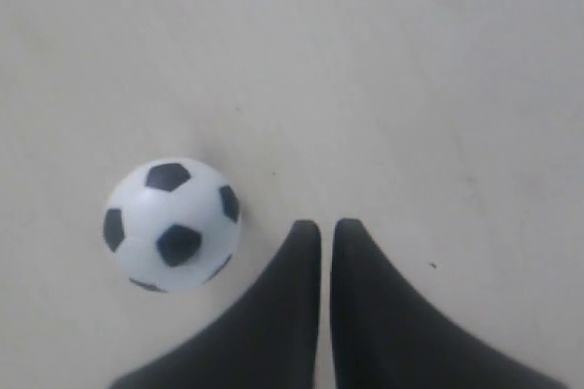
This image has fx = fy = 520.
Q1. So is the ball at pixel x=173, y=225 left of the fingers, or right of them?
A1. Left.

